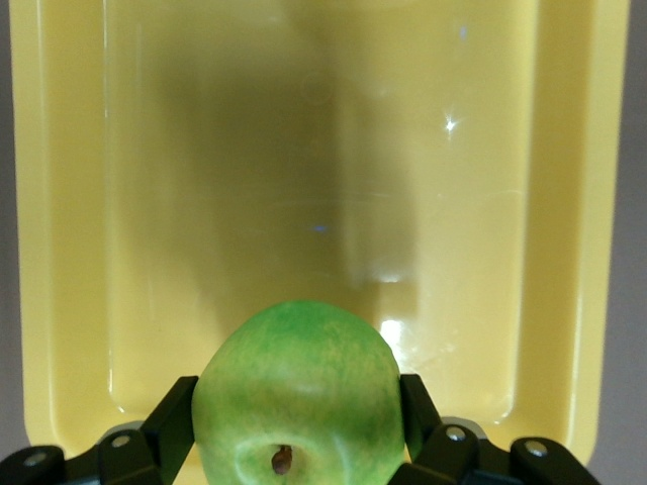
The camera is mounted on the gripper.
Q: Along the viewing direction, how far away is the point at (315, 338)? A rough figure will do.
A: I'd say 13 centimeters.
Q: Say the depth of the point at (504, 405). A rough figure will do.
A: I'd estimate 20 centimeters.
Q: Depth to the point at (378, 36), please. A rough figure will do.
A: Maybe 19 centimeters.
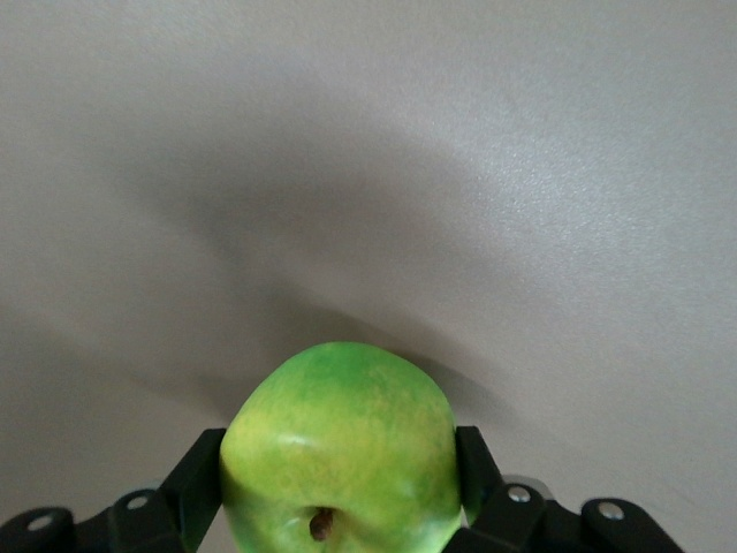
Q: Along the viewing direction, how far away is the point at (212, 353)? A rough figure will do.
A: I'd say 19 centimeters.
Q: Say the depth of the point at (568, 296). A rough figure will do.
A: I'd estimate 17 centimeters.
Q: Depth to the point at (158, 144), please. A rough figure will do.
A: Maybe 17 centimeters.
